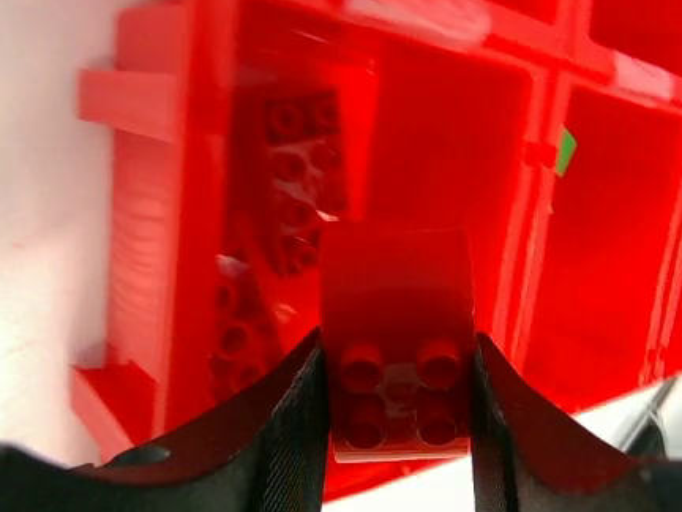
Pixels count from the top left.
Would you need to slide right to line up with the red tray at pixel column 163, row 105? -> No.
Does the TCP fall short of the red tray after 6 cm along its heading? -> No.
Please report the distance between the fingertips and the red lego brick. Measure in centimeters. Number only. -> 2.0
